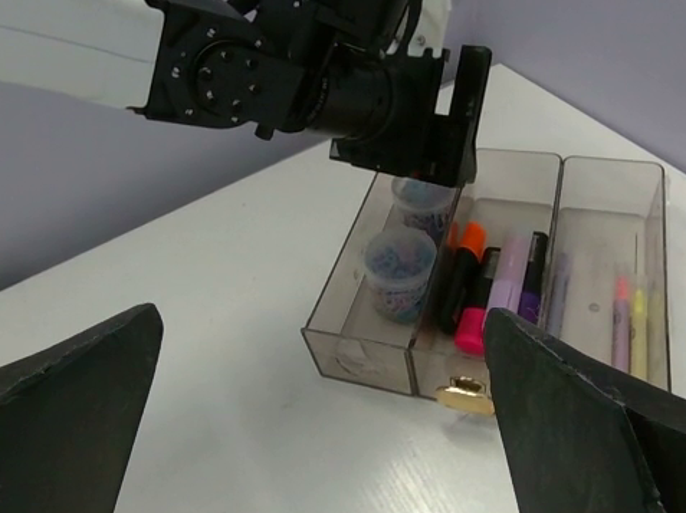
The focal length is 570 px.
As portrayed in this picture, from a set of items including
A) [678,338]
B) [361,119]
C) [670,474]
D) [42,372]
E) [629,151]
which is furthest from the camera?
[629,151]

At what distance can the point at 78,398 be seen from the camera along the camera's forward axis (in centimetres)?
10.4

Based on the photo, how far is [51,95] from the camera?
0.536m

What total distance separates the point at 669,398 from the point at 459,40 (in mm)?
713

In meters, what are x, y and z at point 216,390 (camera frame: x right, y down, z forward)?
(-0.103, 0.109, 0.459)

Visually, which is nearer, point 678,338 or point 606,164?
point 678,338

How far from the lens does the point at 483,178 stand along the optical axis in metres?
0.531

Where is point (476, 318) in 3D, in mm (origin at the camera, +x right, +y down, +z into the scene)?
(103, 48, 437)

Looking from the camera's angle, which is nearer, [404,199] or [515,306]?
[515,306]

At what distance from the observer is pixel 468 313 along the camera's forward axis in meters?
0.442

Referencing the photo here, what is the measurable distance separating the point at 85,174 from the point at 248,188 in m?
0.173

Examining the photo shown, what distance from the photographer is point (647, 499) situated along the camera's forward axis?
69mm

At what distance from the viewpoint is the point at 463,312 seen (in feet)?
1.463

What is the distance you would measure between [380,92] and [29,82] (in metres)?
0.184

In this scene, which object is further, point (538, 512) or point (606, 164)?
point (606, 164)

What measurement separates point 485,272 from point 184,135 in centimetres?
36.3

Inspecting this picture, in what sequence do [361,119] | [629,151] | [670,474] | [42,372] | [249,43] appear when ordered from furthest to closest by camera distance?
1. [629,151]
2. [361,119]
3. [249,43]
4. [42,372]
5. [670,474]

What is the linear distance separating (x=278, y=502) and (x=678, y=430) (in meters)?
0.362

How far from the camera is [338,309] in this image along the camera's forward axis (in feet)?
1.542

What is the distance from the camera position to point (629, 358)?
412mm

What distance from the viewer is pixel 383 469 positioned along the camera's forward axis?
0.392m

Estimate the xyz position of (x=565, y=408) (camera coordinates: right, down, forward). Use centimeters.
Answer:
(3.7, 2.6, 9.5)

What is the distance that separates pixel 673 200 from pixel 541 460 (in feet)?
1.601
